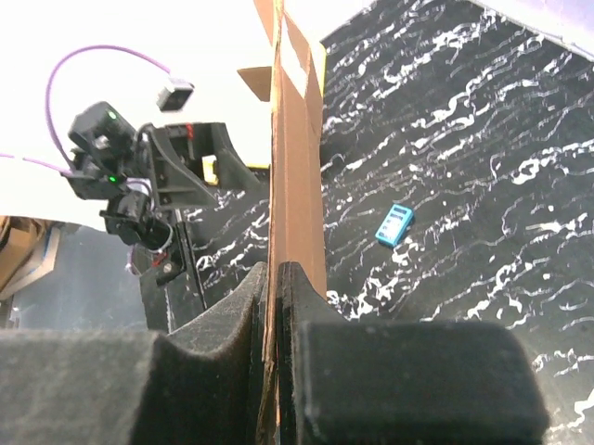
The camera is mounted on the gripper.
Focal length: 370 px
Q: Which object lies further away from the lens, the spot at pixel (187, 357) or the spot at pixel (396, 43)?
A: spot at pixel (396, 43)
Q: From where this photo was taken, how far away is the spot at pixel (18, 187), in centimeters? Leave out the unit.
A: 56.0
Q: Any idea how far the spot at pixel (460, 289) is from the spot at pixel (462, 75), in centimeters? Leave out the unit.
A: 37.6
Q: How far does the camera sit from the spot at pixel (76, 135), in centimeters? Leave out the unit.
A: 47.1
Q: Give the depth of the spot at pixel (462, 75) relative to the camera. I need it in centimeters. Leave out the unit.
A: 61.0
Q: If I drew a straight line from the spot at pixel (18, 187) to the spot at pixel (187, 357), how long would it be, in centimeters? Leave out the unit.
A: 66.9
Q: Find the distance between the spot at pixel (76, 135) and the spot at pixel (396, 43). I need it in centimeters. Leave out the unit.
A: 60.0
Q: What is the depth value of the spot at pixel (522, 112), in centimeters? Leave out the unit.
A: 52.7
